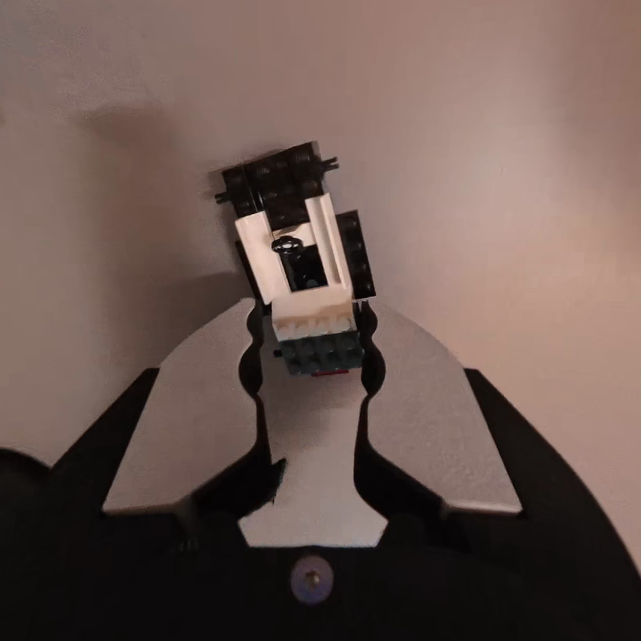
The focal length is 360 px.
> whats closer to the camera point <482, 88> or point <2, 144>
Point <482, 88>.
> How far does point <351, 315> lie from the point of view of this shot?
13.0 centimetres.
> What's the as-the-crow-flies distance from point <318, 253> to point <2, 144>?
14.6 centimetres.
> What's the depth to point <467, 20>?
12.4 centimetres.
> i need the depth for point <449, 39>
12.6 centimetres.
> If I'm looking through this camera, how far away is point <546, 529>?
5.9 centimetres.
